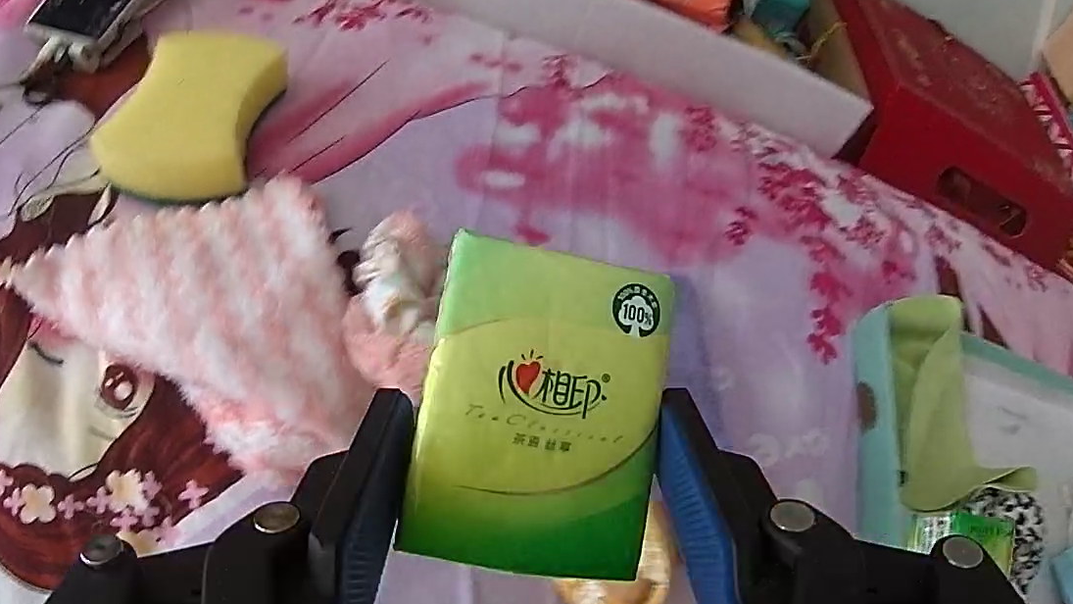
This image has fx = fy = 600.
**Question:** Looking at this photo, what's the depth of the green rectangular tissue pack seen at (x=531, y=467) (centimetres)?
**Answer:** 10

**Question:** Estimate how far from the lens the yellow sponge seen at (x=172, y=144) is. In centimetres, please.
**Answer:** 23

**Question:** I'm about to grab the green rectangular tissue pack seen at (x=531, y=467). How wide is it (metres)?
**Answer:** 0.04

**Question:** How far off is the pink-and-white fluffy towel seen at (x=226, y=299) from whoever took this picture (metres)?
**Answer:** 0.20

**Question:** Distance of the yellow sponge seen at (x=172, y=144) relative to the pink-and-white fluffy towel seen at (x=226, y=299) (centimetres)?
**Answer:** 8

